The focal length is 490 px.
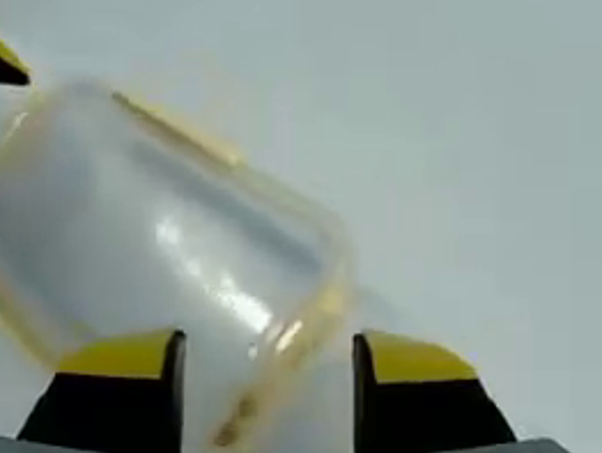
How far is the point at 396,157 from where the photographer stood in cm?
25.1

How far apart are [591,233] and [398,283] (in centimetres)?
10.2

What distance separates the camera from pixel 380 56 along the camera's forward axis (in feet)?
0.918

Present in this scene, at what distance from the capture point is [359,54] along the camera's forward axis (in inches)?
11.14

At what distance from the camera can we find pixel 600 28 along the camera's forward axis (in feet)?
0.853

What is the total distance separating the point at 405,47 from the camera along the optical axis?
0.279m

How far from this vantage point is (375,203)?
243mm

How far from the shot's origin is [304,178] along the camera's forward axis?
25.5cm

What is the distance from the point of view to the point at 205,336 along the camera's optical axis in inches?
8.75

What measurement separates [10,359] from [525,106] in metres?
0.324

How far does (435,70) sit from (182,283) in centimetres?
18.5

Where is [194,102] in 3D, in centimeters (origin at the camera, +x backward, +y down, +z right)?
(-28.8, -7.6, -6.6)

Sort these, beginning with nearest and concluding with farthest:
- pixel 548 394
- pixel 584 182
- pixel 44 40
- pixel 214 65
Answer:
1. pixel 548 394
2. pixel 584 182
3. pixel 214 65
4. pixel 44 40

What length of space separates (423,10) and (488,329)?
204mm

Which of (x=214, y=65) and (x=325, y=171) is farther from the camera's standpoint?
(x=214, y=65)

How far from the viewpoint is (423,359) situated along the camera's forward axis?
10.5cm

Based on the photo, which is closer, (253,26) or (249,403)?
(249,403)

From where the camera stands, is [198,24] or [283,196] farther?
[198,24]

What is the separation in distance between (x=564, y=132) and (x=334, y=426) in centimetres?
19.1

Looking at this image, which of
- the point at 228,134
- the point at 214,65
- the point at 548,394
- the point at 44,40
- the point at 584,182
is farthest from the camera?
the point at 44,40

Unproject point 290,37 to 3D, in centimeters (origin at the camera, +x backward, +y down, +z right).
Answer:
(-29.7, -12.1, -0.6)

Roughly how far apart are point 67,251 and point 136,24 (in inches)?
7.40

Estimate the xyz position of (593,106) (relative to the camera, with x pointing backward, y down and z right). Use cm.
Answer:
(-24.0, -5.9, 17.2)
